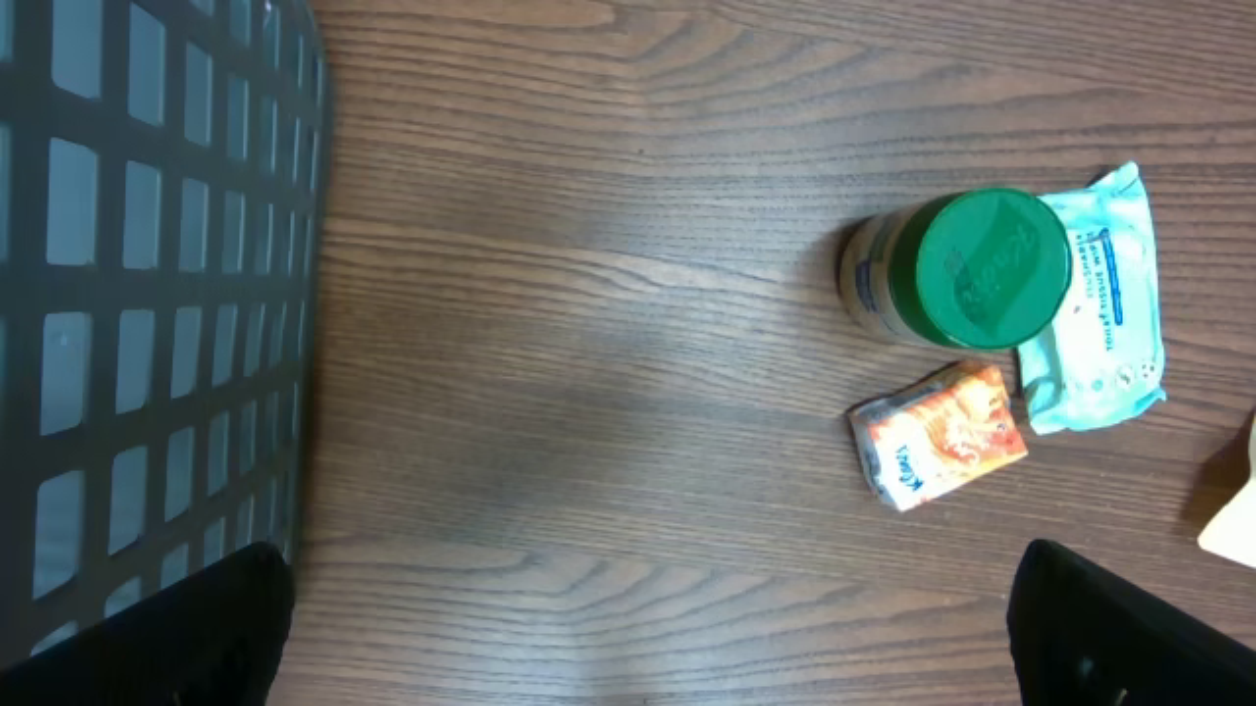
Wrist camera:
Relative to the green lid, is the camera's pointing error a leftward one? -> Yes
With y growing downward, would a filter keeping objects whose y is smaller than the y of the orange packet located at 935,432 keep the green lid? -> Yes
